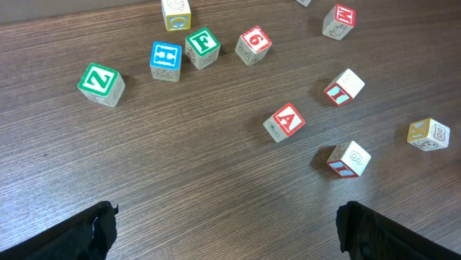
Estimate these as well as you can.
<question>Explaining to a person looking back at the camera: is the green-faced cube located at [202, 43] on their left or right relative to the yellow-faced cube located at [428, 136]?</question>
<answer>Right.</answer>
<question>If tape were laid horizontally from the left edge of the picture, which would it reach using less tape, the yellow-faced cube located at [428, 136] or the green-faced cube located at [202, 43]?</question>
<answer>The green-faced cube.</answer>
